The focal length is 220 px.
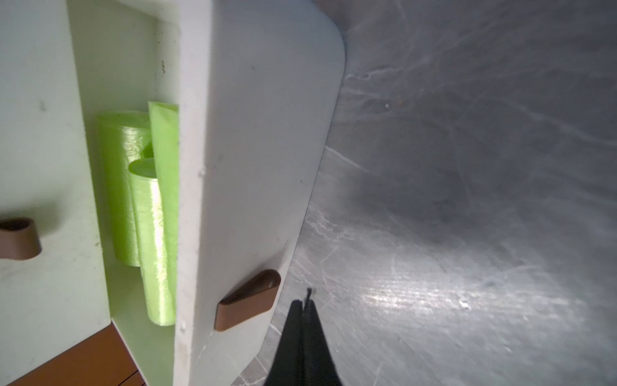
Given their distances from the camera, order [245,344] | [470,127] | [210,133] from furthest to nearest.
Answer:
[245,344]
[470,127]
[210,133]

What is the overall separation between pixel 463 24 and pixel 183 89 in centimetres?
10.2

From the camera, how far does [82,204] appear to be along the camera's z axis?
5.40 inches

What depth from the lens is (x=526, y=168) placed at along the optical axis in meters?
0.08

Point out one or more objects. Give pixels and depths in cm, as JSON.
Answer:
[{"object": "brown handle", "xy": [249, 300], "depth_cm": 11.2}]

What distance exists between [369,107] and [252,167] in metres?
0.07

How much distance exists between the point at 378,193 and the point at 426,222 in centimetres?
2.5

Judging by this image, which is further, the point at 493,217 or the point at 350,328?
the point at 350,328

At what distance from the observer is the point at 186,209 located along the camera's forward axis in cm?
7.2

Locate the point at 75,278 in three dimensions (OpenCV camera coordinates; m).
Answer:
(-0.162, 0.060, 0.154)

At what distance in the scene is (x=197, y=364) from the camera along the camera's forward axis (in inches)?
4.45

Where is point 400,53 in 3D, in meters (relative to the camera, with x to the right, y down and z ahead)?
(0.044, -0.056, 0.096)

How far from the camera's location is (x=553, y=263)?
0.08m

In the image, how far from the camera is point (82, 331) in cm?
17.7

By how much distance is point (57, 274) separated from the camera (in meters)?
0.14

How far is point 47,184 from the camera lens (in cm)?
12.0

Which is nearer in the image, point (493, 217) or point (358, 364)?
point (493, 217)

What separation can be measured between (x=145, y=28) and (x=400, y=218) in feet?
0.74
